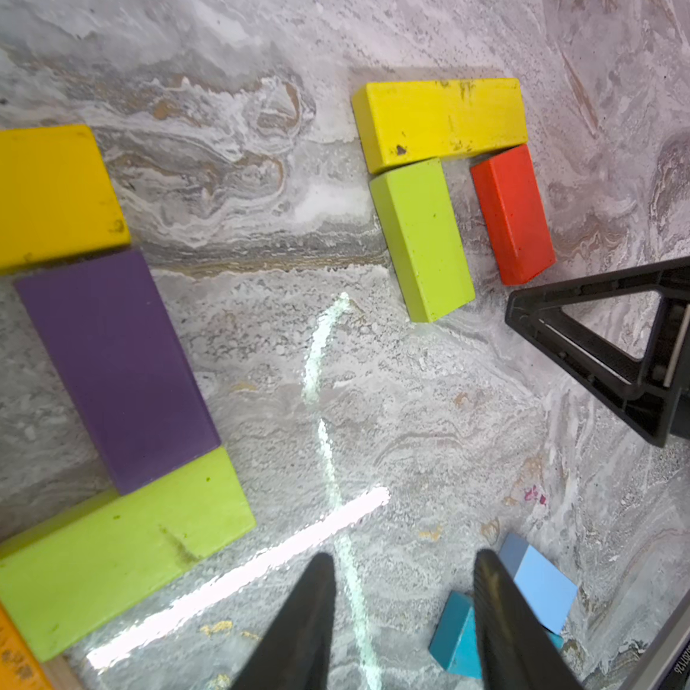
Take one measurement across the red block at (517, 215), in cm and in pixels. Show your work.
Physical size ≈ 3.2 cm
Opposite edges: (486, 224), (543, 208)
Apparent size = sqrt((543 - 486)^2 + (224 - 208)^2) = 59 px
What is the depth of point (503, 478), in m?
0.22
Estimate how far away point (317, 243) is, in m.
0.16
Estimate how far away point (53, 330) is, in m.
0.10
